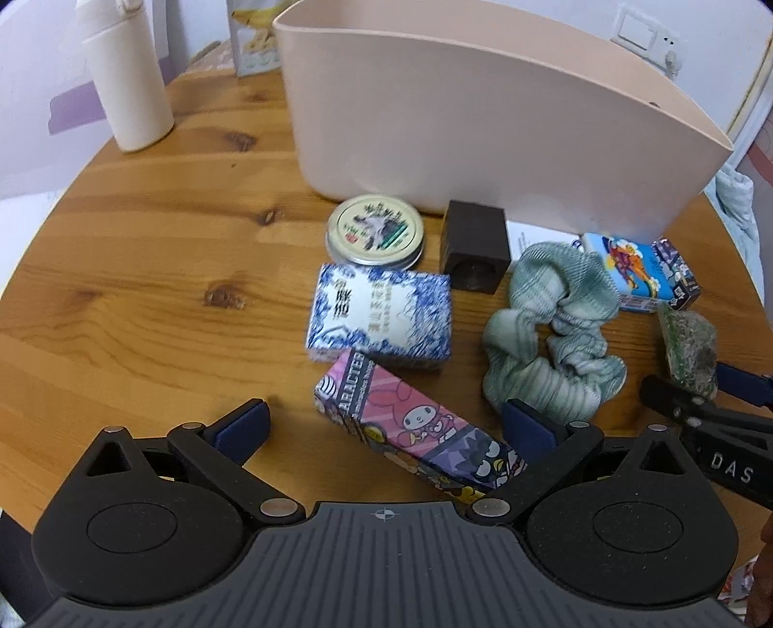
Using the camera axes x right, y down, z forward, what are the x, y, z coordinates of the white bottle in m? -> (-0.225, -0.203, 0.202)
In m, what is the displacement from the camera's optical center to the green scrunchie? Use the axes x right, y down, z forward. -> (0.093, 0.010, 0.185)
